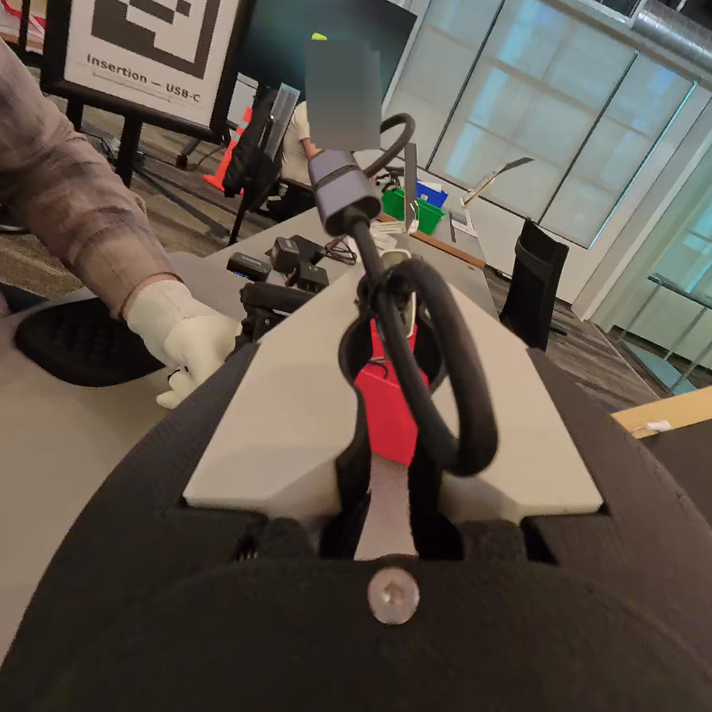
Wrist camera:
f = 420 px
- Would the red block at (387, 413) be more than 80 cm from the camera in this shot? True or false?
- False.
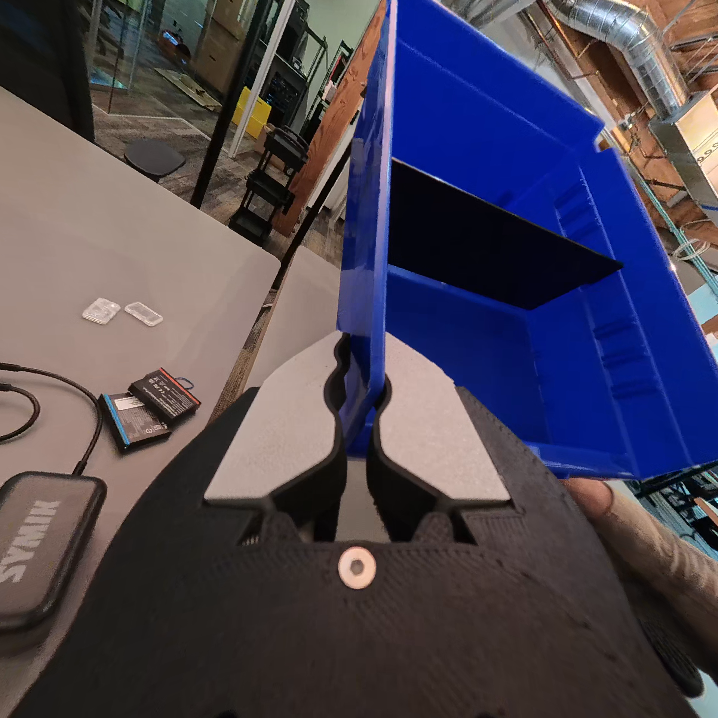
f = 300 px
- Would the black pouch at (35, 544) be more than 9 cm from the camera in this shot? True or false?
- True.
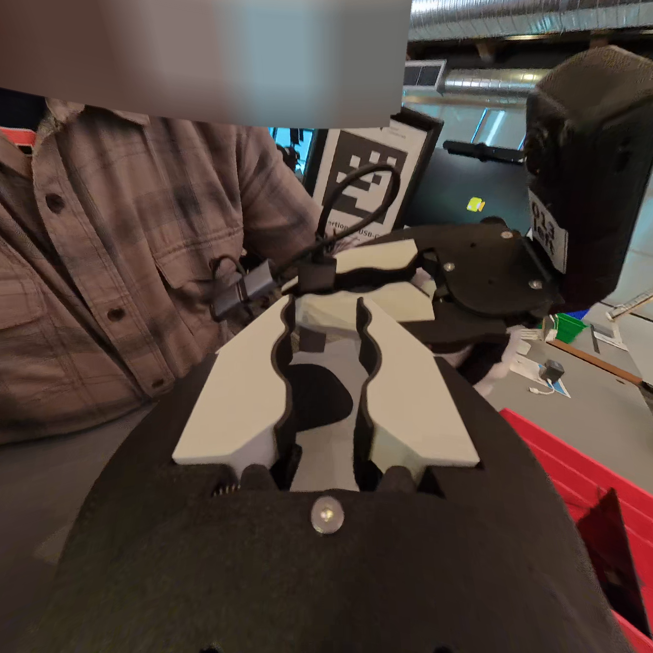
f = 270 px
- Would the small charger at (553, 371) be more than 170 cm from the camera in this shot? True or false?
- False.
